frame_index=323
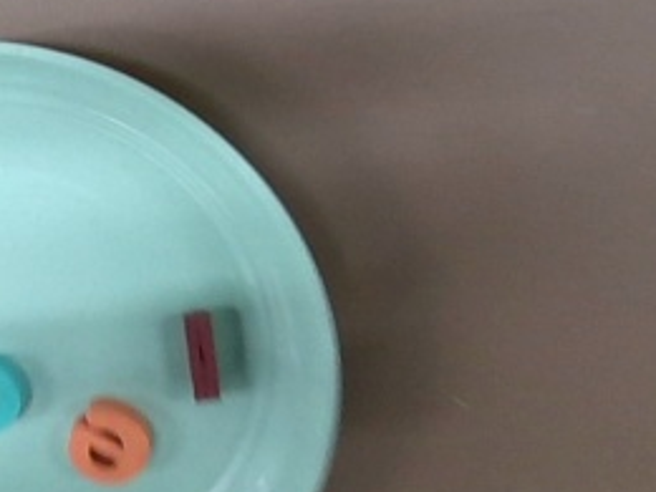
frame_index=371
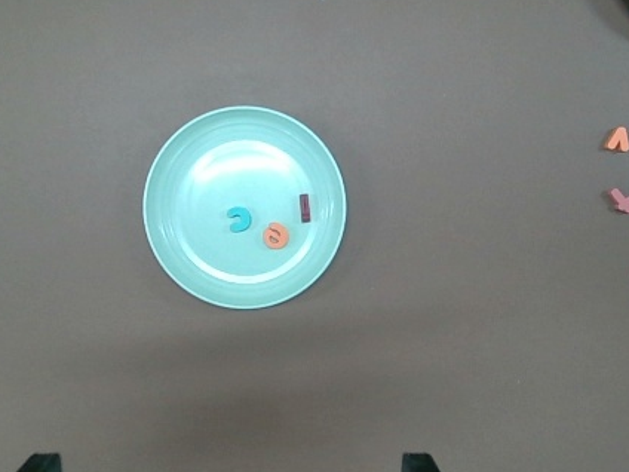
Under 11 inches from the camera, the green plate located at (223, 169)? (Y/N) N
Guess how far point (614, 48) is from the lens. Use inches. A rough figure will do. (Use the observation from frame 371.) The depth is 24 inches.
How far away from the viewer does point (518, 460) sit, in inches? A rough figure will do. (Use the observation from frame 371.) Estimated at 25 inches.
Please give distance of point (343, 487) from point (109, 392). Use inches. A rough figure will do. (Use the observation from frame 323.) I get 3 inches.
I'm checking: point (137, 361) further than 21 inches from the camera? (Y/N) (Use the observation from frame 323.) N
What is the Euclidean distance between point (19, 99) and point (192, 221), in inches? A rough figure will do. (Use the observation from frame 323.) About 2 inches, straight-line.
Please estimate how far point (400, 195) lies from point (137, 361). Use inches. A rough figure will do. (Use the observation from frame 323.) Straight line: 4 inches.
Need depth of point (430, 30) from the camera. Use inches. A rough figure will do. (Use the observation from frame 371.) 23 inches, roughly.
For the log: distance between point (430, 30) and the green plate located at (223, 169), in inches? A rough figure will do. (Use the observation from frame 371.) Just about 10 inches.
